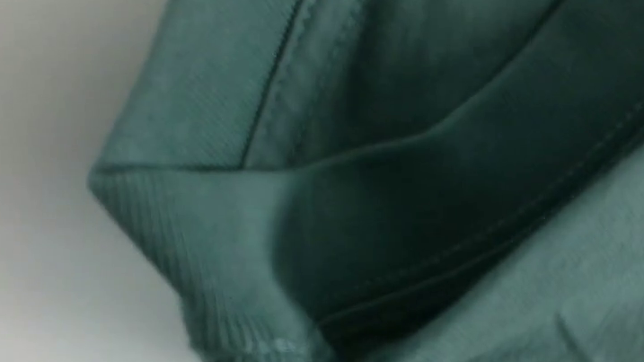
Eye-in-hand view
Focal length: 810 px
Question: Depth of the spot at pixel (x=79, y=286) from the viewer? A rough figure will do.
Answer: 14 cm

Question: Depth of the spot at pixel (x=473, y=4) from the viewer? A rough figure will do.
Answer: 14 cm

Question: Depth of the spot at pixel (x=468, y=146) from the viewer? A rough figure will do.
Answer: 15 cm

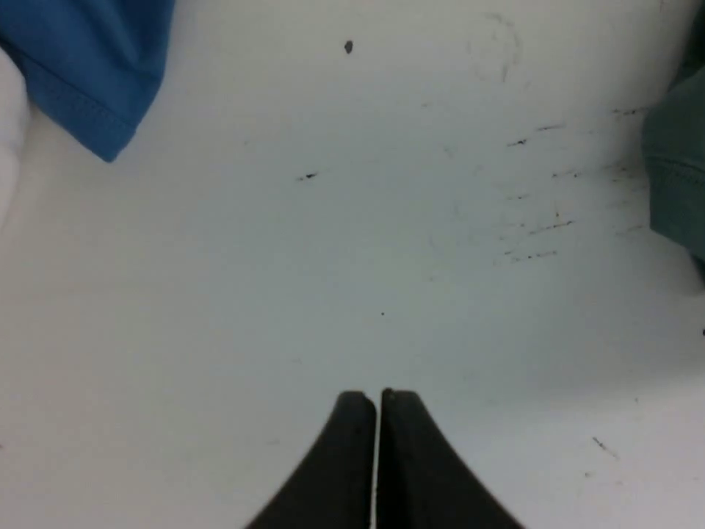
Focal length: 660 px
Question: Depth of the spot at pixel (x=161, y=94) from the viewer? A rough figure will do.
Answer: 24 cm

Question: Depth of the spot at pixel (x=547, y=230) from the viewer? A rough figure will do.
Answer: 26 cm

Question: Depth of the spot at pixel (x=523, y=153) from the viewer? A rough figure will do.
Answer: 26 cm

